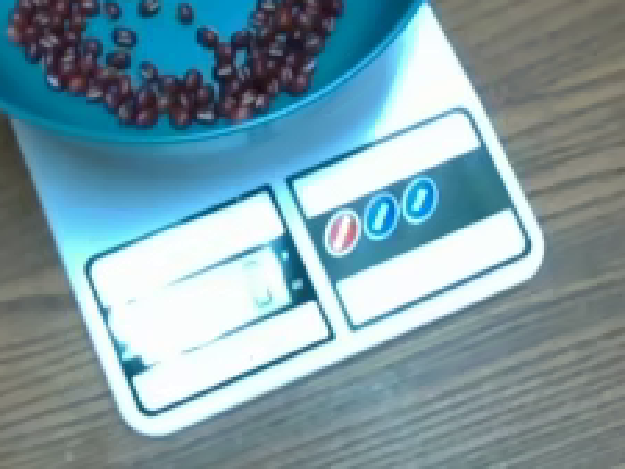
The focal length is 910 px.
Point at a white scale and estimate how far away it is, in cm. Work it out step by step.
Pixel: (270, 248)
Endpoints: (72, 287), (487, 121)
Apparent span = sqrt((487 - 72)^2 + (287 - 121)^2) = 447 px
Real span: about 15.1 cm
Depth = focal length * real span / apparent span = 910 * 15.1 / 447 = 30.7 cm
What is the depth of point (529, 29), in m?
0.343
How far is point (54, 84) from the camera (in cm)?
29.3
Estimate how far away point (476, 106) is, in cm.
31.2
